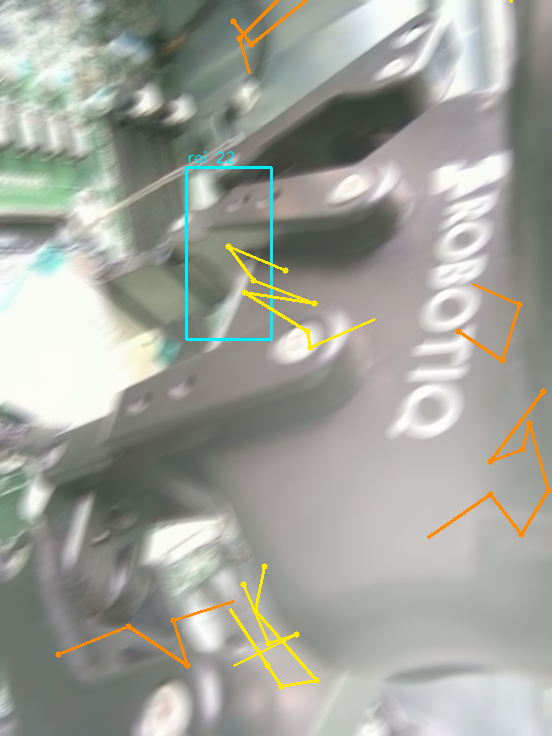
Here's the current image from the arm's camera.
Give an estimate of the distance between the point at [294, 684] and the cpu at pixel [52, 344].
4.5 inches.
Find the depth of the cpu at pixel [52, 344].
5.4 inches.
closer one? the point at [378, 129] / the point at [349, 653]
The point at [349, 653].
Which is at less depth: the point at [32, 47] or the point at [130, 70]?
The point at [32, 47].
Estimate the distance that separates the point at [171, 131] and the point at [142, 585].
8.4 inches.
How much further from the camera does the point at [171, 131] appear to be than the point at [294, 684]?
6.5 inches.
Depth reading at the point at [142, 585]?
4.2 inches.
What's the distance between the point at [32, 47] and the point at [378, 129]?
6.5 inches.
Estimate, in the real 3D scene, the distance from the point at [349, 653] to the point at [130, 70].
10.0 inches.
